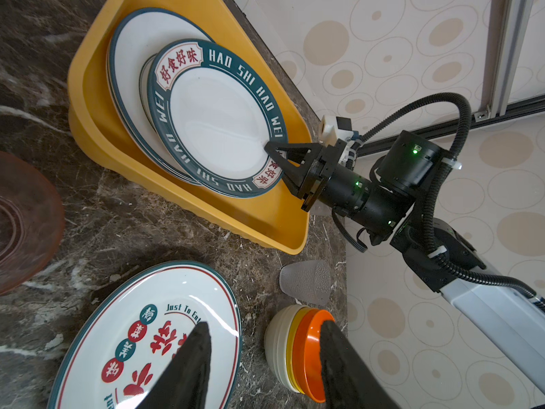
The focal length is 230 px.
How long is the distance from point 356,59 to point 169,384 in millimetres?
689

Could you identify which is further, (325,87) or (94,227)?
(325,87)

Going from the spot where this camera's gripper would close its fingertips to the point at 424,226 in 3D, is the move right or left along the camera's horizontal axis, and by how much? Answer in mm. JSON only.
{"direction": "right", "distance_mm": 180}

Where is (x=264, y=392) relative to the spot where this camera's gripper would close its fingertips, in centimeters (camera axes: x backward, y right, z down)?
(-27.8, -0.9, 23.6)

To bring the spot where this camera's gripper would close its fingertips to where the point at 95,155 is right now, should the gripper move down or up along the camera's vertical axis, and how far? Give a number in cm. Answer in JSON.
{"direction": "up", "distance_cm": 8.9}

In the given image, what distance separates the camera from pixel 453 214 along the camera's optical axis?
0.691 m

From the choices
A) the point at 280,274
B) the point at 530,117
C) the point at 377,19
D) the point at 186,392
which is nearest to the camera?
the point at 186,392

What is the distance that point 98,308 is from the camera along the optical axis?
0.188 m

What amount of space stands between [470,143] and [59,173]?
0.950 metres

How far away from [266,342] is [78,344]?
10.36 inches

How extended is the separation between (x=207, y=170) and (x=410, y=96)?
2.180ft

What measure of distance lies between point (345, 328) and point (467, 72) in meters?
0.709

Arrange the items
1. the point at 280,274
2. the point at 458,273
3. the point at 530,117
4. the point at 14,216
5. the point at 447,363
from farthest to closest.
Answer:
the point at 530,117, the point at 447,363, the point at 280,274, the point at 458,273, the point at 14,216

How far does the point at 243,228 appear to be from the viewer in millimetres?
273

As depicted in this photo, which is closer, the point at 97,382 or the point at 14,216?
the point at 14,216

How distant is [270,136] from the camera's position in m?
0.355

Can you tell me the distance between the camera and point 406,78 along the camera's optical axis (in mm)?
620

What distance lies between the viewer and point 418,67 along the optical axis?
1.929 feet

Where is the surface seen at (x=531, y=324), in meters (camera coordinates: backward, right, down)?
(-0.243, 0.262, 0.114)

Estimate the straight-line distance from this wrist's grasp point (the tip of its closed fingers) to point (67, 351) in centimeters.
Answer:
17.9

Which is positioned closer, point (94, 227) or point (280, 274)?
point (94, 227)

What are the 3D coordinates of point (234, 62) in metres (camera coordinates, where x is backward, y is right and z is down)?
(-0.315, -0.054, -0.183)

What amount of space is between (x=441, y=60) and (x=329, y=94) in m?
0.265

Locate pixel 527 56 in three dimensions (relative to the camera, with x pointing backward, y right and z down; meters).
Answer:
(-0.533, 0.565, -0.307)

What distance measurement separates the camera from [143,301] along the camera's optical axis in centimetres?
23.2

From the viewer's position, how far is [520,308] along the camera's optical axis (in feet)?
0.805

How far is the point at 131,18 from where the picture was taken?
0.751 ft
